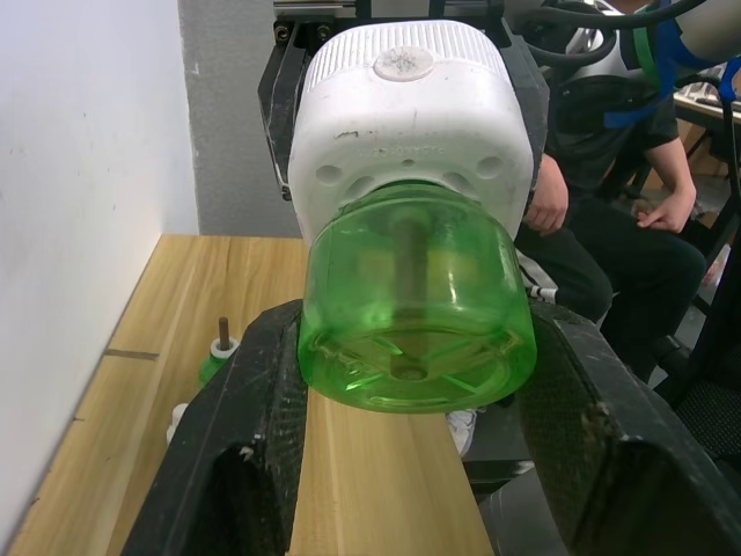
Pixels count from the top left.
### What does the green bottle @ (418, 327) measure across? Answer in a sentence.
The width of the green bottle @ (418, 327) is 3.8 cm.

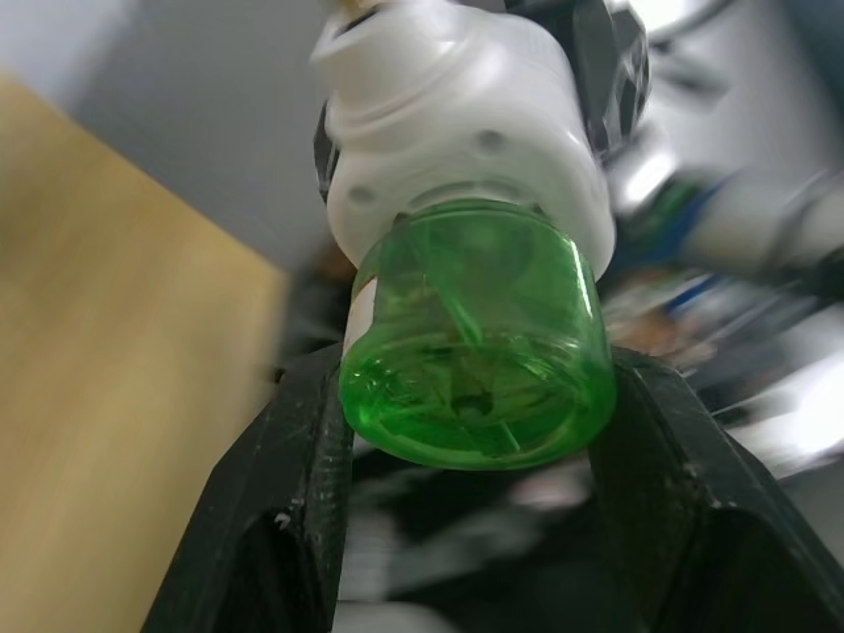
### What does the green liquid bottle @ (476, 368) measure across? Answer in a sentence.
The width of the green liquid bottle @ (476, 368) is 3.7 cm.

